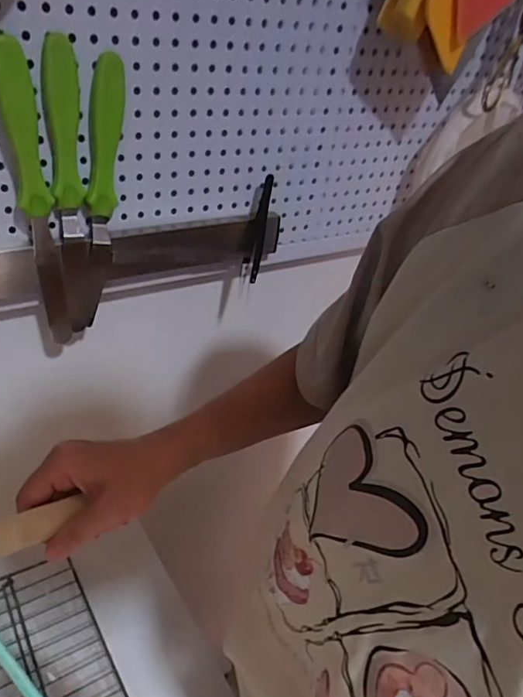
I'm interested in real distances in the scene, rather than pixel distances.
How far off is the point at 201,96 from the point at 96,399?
12.97 inches

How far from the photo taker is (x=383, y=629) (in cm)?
22.4

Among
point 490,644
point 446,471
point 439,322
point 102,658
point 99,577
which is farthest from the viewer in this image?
point 99,577

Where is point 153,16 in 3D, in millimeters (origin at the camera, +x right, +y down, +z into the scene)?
(-85, -249, 403)

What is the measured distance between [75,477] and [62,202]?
22.0cm

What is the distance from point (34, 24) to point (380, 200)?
40.3cm

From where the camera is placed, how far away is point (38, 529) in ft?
1.042

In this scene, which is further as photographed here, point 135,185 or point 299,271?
point 299,271

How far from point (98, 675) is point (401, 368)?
0.442 m

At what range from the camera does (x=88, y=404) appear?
0.564 m

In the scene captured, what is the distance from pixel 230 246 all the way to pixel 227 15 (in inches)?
7.19

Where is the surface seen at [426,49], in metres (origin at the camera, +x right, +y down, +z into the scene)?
(0.141, -0.258, 0.486)

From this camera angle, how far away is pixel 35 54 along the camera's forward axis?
0.366 meters

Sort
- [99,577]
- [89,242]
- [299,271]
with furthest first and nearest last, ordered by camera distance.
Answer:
[299,271]
[99,577]
[89,242]

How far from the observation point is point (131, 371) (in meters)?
0.584

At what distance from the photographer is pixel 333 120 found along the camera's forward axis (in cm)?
53.4

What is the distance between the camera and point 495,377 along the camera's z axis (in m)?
0.215

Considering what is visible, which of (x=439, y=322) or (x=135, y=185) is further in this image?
(x=135, y=185)

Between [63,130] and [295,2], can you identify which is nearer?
[63,130]

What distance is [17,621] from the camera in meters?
0.482

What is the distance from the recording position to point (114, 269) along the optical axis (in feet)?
1.492

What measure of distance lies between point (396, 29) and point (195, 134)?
190 millimetres

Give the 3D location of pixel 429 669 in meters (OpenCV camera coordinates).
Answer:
(0.069, 0.134, 0.204)
